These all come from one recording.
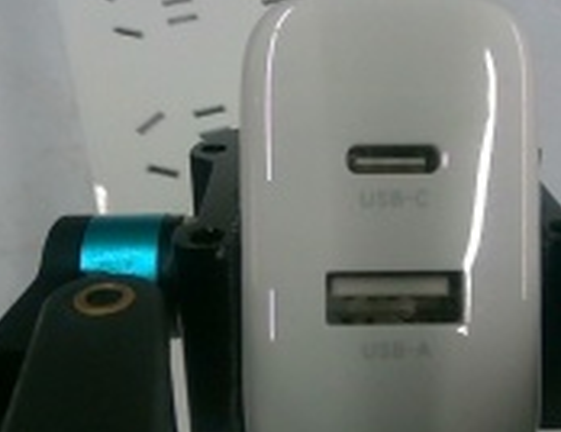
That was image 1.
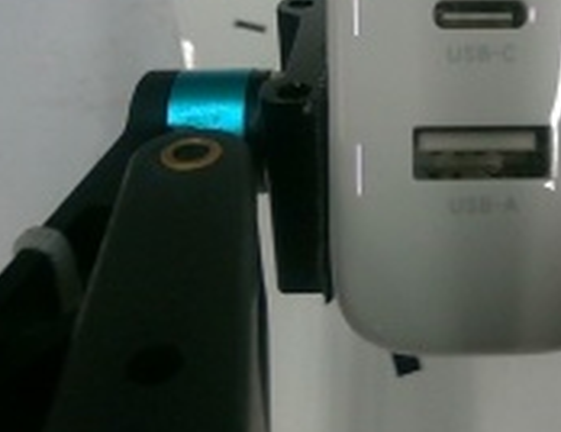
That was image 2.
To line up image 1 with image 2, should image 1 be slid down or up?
up
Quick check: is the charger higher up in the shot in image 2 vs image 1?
yes
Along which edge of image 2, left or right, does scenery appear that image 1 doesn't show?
left
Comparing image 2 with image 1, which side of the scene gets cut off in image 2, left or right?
right
